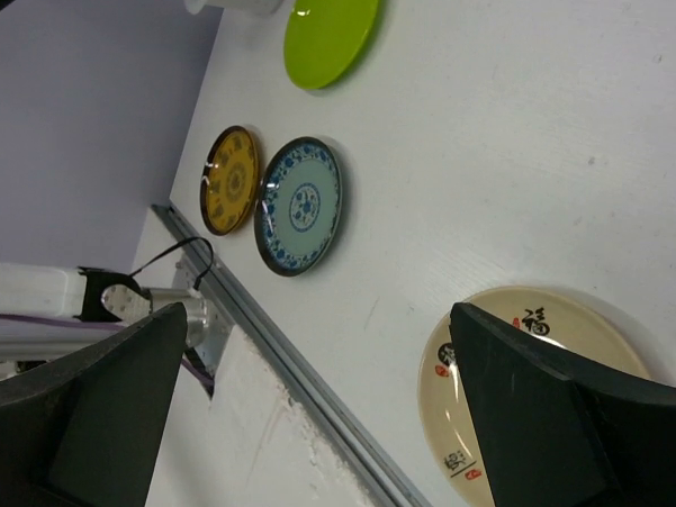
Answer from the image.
From the camera's view, to reach the cream plate located at <448, 408>, which way must the lime plate located at <333, 23> travel horizontally? right
Does forward motion of 2.2 centimetres put the gripper's fingertips on the near side of the point level with the cream plate located at <448, 408>? yes
The lime plate located at <333, 23> remains still. In the picture, must the cream plate located at <448, 408> travel down or up to get to it? up
Tell me whether the lime plate located at <333, 23> has to head closer to the camera or farther from the camera to reach the cream plate located at <448, 408>. closer
